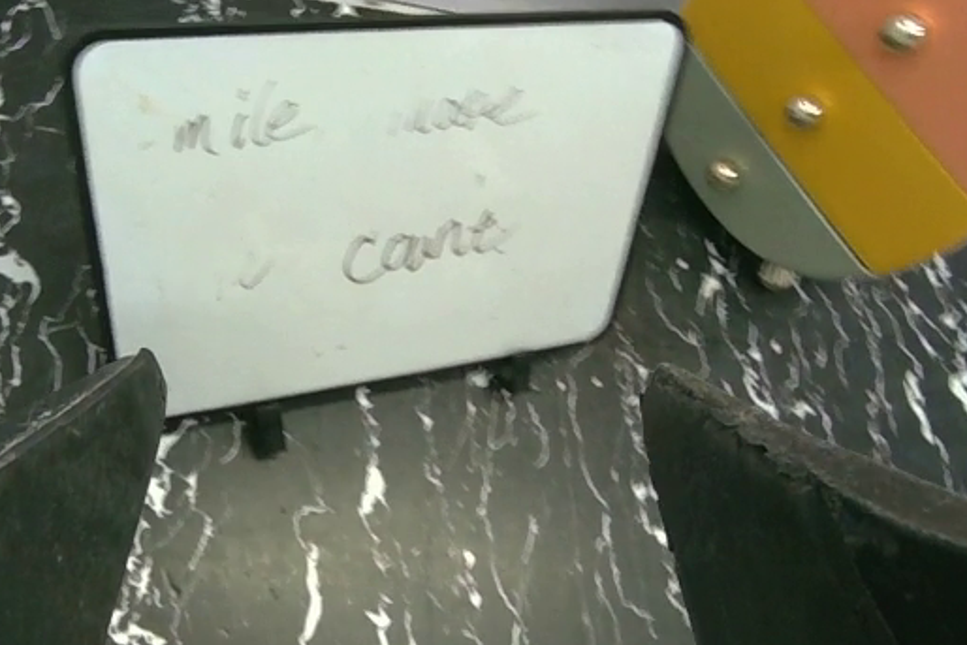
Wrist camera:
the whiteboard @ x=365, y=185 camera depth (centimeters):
39.1
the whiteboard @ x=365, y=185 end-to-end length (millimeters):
285
